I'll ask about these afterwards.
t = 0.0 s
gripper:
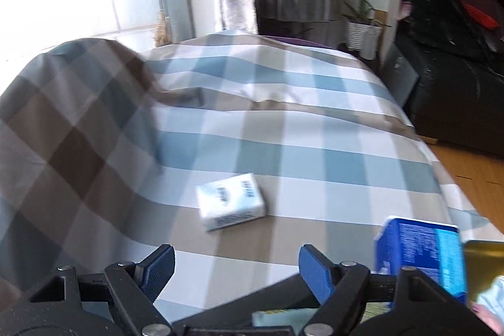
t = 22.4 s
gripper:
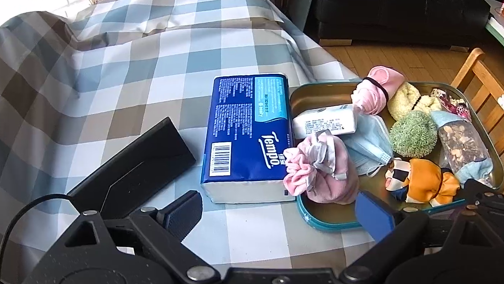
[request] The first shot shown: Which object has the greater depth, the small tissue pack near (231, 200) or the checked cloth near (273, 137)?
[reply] The checked cloth.
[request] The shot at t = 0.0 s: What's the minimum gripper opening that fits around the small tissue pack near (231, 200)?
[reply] Close to 2.8 inches.
